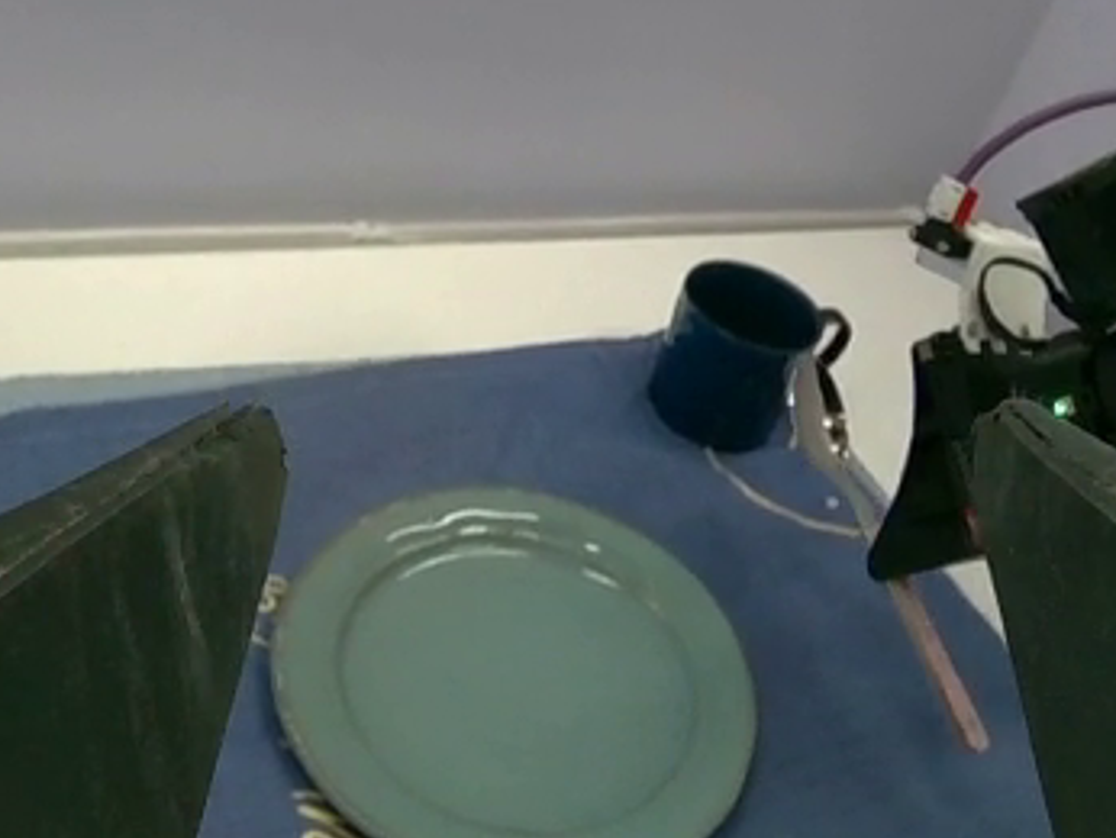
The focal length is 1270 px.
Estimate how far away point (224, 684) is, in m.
0.132
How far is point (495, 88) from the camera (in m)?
0.839
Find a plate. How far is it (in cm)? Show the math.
Pixel: (514, 684)
Edges: (275, 692), (753, 692)
Size in the image = 753 − 275 = 478 px
Actual size ≈ 21.5 cm
Depth = focal length × actual size ÷ size in the image = 1270 × 21.5 ÷ 478 = 57.1 cm
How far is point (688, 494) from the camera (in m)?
0.710
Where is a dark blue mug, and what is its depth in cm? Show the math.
Pixel: (743, 327)
Edges: (688, 436), (785, 281)
Size in the image = √((785 − 688)² + (436 − 281)²) = 183 px
Actual size ≈ 11.6 cm
Depth = focal length × actual size ÷ size in the image = 1270 × 11.6 ÷ 183 = 80.5 cm
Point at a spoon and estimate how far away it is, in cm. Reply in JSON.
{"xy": [814, 394], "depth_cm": 73.8}
